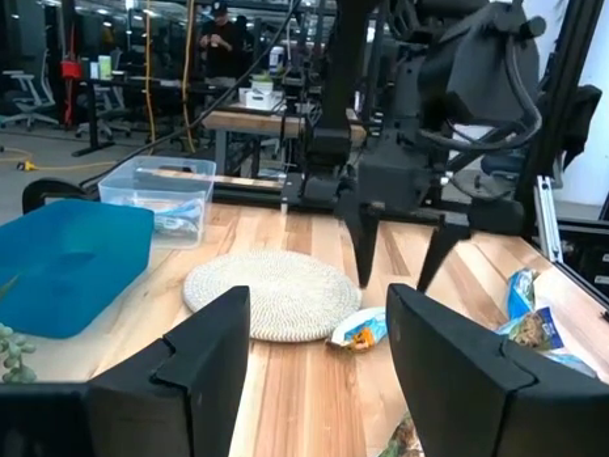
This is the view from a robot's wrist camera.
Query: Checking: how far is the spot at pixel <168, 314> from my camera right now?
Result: 16.5 inches.
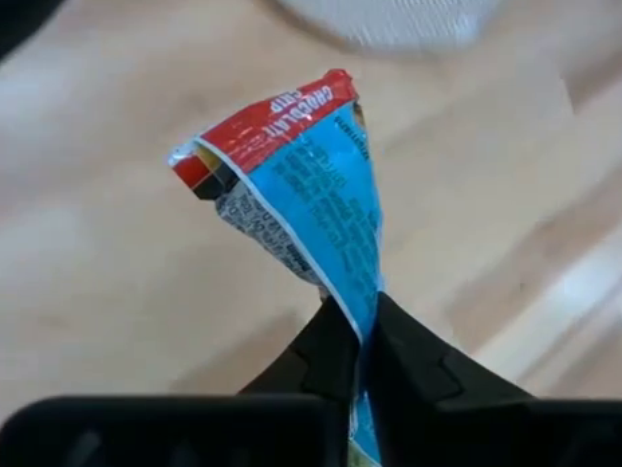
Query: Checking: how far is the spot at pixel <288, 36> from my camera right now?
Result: 7.8 inches.
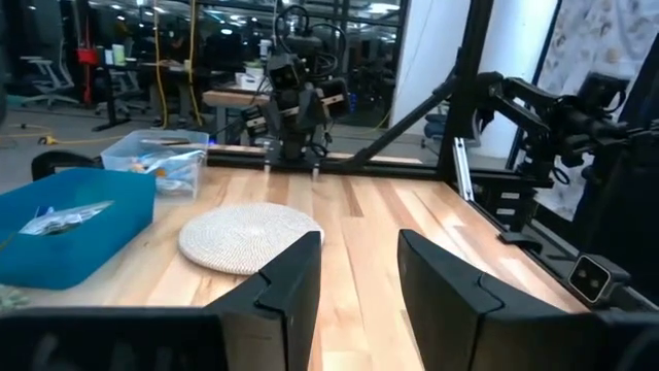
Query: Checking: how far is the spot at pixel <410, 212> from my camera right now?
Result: 24.0 inches.
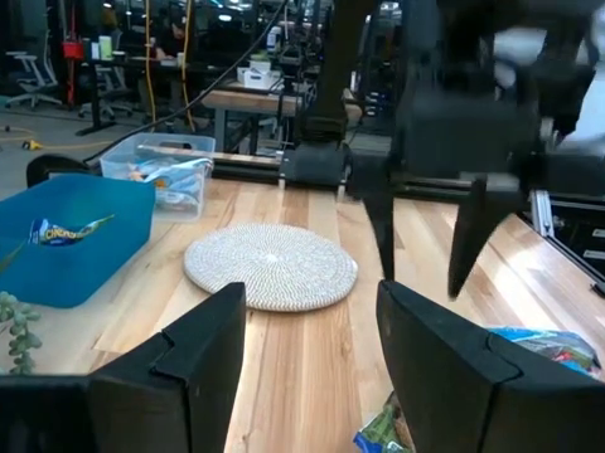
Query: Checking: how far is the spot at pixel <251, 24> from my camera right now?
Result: 131.2 inches.
